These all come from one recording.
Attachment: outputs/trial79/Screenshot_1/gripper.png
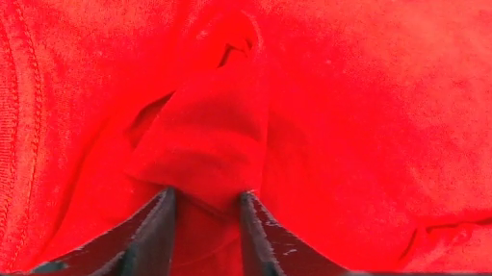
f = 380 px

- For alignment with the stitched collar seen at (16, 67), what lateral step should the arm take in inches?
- Left: 2.7 inches.
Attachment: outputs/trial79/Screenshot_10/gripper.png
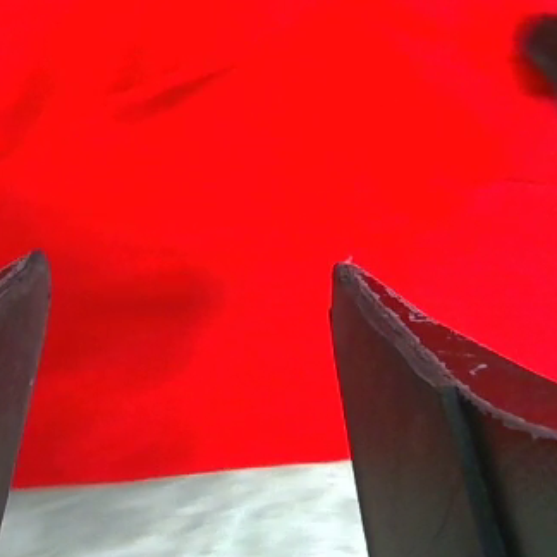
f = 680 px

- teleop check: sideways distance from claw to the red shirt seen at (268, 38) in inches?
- Right: 1.0 inches.
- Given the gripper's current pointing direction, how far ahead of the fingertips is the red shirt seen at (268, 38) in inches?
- 4.9 inches.
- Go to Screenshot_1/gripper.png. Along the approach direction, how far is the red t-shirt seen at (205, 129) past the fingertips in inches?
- 0.7 inches.
